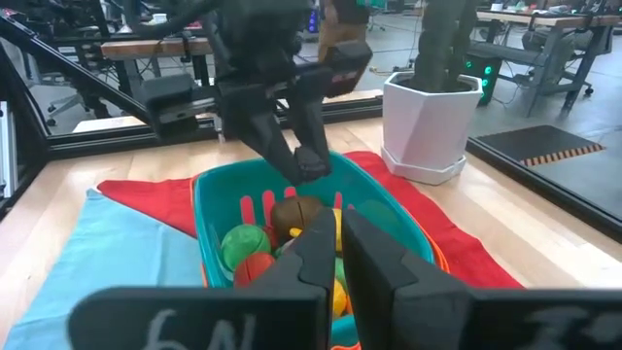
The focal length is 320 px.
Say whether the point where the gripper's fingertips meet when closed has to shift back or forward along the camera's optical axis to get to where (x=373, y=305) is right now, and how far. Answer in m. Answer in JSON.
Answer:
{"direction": "back", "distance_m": 0.034}

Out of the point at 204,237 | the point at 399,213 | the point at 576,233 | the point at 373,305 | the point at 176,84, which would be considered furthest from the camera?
the point at 576,233

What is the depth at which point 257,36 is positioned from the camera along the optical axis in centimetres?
22.3

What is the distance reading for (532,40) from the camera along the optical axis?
3240mm

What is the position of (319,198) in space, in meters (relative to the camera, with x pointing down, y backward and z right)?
(0.030, -0.376, 0.010)

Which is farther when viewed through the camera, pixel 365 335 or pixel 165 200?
pixel 165 200

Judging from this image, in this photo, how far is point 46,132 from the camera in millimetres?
547

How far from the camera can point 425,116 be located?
0.42 m

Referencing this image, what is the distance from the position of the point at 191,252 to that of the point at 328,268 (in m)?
0.33

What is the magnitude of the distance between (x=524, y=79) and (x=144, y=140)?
3.99 m

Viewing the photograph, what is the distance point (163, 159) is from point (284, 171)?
0.40 m

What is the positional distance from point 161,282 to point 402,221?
24.5 centimetres

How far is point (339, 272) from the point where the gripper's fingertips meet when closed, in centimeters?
18.3

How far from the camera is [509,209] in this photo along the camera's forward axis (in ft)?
1.40

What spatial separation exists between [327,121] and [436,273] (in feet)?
2.07

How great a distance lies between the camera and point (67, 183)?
0.49 meters

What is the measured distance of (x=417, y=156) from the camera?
1.527 ft

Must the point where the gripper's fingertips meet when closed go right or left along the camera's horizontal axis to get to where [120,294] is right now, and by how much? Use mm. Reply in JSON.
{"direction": "left", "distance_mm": 31}

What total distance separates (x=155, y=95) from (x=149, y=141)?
17.15 inches

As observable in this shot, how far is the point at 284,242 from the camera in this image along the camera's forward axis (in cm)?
36.0

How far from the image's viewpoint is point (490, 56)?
3.33 m

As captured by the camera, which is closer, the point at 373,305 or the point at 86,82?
the point at 373,305

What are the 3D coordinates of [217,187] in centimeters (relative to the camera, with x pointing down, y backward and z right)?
(1.5, -33.5, -10.0)

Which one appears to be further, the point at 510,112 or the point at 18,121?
the point at 510,112

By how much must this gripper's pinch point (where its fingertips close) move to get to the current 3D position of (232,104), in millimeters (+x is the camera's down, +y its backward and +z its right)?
(-67, -111, -65)

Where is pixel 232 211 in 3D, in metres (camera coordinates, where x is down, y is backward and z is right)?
(0.043, -0.359, -0.089)

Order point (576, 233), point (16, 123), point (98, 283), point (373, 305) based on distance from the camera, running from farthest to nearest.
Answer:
point (16, 123), point (576, 233), point (98, 283), point (373, 305)
